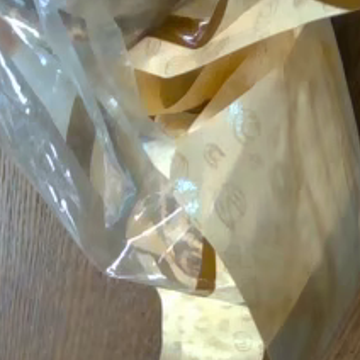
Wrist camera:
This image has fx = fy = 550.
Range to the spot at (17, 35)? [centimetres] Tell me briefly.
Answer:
In this image, the depth of the spot at (17, 35) is roughly 11.2 centimetres.
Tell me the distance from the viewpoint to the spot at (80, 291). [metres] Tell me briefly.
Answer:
The spot at (80, 291) sits 0.202 metres from the camera.
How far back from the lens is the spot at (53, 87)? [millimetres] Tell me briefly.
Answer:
The estimated depth of the spot at (53, 87) from the camera is 118 millimetres.
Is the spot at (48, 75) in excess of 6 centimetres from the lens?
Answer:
Yes.
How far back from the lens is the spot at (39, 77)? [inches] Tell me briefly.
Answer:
The distance between the lens and the spot at (39, 77) is 4.6 inches.
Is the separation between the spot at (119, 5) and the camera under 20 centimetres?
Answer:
Yes.
